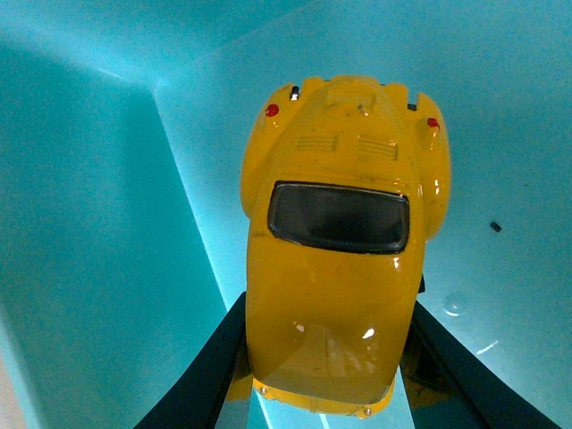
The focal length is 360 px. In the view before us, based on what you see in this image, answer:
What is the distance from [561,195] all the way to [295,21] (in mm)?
141

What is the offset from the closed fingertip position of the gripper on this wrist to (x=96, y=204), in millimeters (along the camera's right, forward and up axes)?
(-78, 28, 27)

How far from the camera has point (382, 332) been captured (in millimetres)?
72

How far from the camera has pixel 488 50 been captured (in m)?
0.15

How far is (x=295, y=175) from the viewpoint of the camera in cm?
7.1

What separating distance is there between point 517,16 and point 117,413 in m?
0.21

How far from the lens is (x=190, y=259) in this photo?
0.18m

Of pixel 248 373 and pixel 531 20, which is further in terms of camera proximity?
pixel 531 20

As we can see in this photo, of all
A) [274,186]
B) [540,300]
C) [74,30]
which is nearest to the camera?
[274,186]

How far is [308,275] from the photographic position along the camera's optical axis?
70 millimetres

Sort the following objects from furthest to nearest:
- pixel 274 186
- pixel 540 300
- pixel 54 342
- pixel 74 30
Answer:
pixel 540 300 → pixel 74 30 → pixel 54 342 → pixel 274 186

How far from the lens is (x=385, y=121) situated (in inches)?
2.89

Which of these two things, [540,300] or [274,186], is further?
[540,300]

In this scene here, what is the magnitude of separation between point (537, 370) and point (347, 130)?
156 millimetres

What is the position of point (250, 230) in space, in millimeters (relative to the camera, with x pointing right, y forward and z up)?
(-7, 74, -2)

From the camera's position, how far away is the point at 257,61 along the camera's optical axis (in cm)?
17.6

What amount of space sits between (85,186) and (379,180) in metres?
0.11

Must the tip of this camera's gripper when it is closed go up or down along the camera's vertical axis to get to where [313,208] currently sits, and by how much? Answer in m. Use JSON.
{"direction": "up", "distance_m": 0.024}

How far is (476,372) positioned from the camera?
0.222 ft

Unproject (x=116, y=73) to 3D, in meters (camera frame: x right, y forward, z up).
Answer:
(-0.077, 0.162, 0.067)

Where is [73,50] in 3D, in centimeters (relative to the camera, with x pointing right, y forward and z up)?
(-8.3, 13.8, 6.6)

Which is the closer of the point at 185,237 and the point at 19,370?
the point at 19,370

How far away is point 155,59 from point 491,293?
18.9 centimetres

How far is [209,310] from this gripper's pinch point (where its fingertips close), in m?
0.09

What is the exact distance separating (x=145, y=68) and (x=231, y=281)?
11.5 centimetres

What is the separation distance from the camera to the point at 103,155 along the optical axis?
0.14 m

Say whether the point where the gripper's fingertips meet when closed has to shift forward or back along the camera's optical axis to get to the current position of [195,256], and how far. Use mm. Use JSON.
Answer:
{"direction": "forward", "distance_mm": 78}
